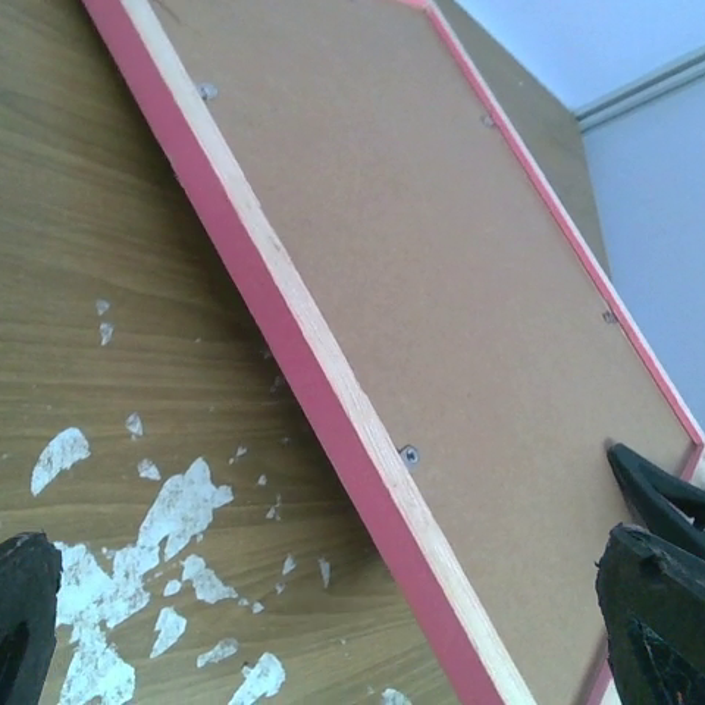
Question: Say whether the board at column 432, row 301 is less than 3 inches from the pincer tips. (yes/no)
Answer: no

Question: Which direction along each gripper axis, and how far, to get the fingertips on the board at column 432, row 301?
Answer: 2.1 inches right, 1.1 inches down and 7.9 inches forward

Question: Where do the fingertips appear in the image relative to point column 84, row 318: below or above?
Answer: below

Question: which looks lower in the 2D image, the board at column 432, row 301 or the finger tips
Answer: the finger tips

